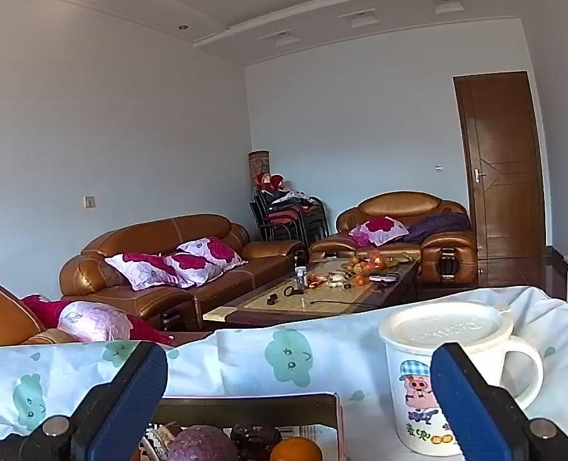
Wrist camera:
So how far away from us is the point at (91, 171) in this picture? (Unit: centimetres) 285 centimetres
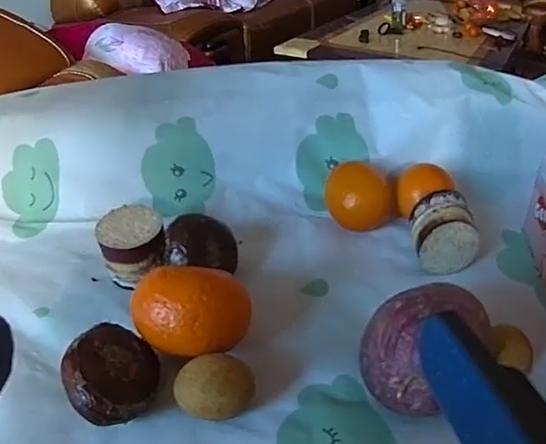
So how far away from us is the point at (30, 155) in this picture? (Unit: centimetres) 29 centimetres
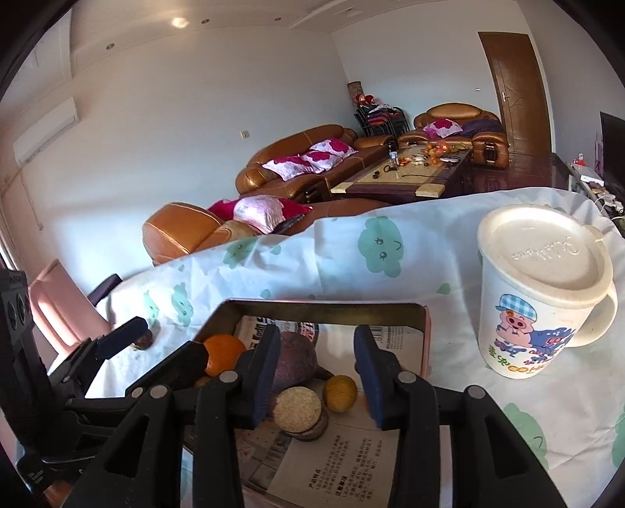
So how far away from us is the point at (470, 323) in this picture? (Unit: centimetres) 17 centimetres
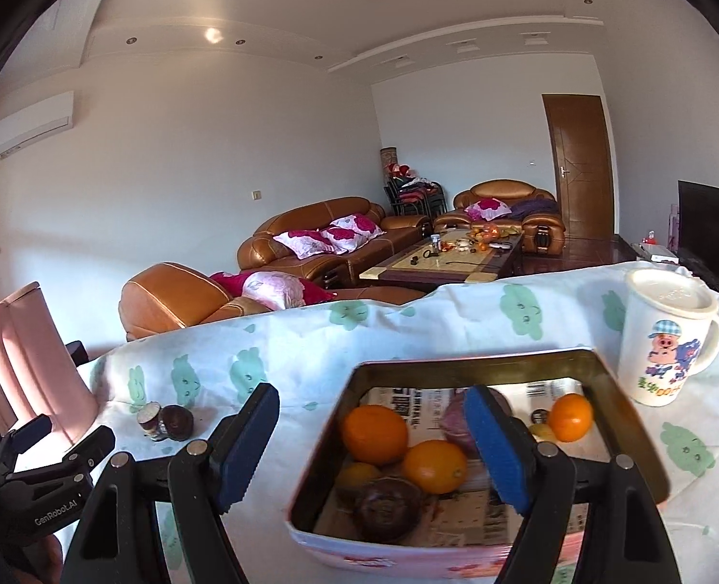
So how far away from us is the point at (578, 336) in this picture? (Unit: centimetres) 24 centimetres
